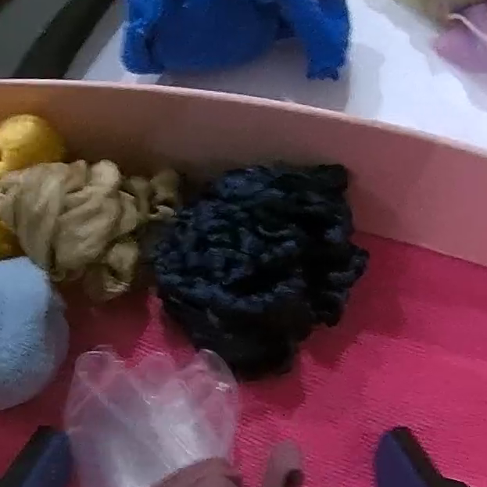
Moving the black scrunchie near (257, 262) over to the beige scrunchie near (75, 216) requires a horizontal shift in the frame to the left.
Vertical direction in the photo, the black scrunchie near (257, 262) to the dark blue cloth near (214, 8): up.
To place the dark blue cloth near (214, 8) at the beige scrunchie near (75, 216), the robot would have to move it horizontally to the left in the image.
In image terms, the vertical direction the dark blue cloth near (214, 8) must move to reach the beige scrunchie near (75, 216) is down.
